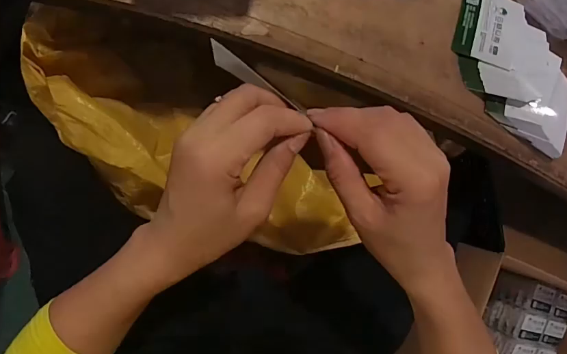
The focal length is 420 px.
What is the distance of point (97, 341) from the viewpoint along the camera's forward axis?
0.772ft

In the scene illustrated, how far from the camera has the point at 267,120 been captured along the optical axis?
0.671 feet

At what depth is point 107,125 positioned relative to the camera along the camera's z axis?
1.231ft

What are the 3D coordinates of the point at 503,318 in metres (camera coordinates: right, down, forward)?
(0.450, 0.273, 0.727)

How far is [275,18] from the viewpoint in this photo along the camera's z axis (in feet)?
1.006

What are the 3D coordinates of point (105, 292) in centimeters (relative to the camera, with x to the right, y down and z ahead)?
(-10.5, 6.9, 22.8)

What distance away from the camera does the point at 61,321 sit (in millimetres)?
235

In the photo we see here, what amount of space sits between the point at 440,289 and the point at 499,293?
0.669m

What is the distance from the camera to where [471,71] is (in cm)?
34.5

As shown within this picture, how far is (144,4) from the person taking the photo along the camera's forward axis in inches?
11.04

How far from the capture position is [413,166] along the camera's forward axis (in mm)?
205

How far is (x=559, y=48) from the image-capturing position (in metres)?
0.389

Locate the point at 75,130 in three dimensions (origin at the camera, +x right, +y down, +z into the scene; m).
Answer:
(-0.199, -0.047, 0.370)
